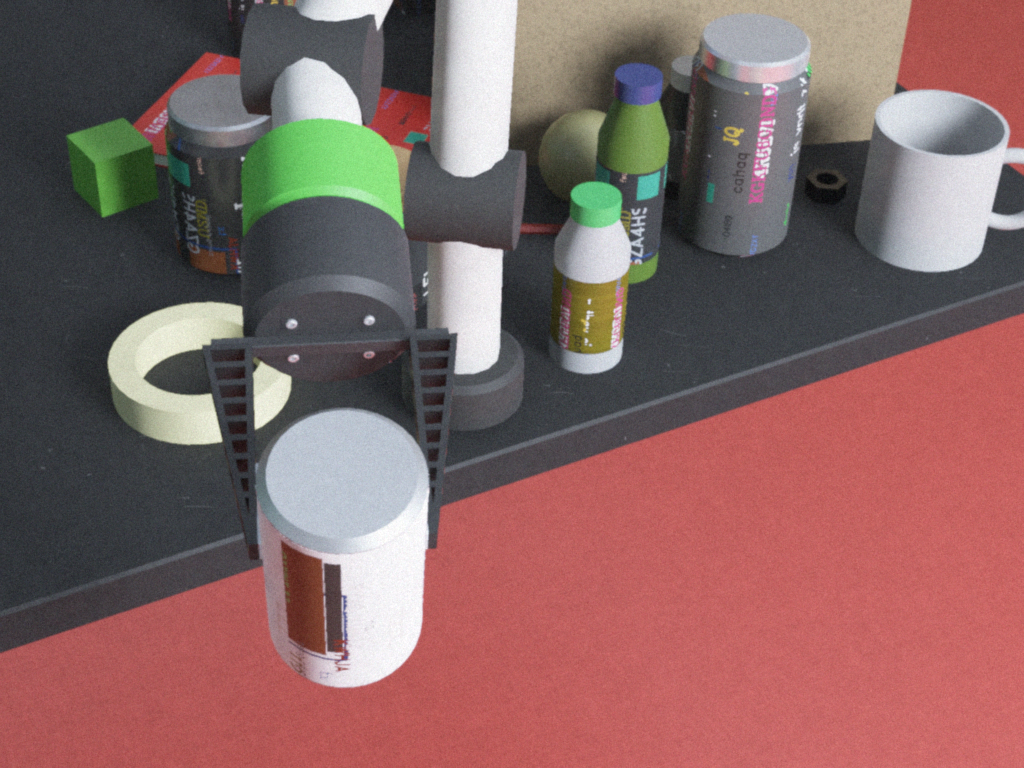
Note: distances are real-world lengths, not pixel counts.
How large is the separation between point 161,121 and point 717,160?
1.379ft

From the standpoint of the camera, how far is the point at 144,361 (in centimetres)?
108.3

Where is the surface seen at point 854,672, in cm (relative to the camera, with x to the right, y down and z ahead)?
(36.3, 30.6, 187.1)

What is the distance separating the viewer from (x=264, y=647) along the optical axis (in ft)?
6.147

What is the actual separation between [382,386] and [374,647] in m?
0.375

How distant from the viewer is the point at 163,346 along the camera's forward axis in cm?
109.5

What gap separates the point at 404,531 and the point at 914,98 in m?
0.678

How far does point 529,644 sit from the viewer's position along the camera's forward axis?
1888 millimetres

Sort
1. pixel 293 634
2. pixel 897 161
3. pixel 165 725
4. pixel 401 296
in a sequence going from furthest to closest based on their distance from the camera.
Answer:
pixel 165 725 → pixel 897 161 → pixel 401 296 → pixel 293 634

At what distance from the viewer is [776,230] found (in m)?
1.197

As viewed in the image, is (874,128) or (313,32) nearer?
(313,32)

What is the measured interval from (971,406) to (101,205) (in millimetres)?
1336

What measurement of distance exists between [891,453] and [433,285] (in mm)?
1253

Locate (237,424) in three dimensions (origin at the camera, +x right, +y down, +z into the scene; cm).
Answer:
(-11.7, 1.7, 75.1)

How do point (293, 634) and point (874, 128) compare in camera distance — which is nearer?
point (293, 634)

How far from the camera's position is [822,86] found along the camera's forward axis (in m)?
1.294

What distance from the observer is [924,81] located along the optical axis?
9.422 feet

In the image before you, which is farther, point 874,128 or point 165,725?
point 165,725

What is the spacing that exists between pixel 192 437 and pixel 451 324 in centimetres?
16.6

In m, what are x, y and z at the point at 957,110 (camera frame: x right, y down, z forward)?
(0.306, -0.188, 1.212)

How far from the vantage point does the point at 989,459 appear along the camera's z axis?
84.50 inches

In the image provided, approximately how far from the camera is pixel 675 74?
1.210m

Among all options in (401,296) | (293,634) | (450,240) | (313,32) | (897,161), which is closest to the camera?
(293,634)
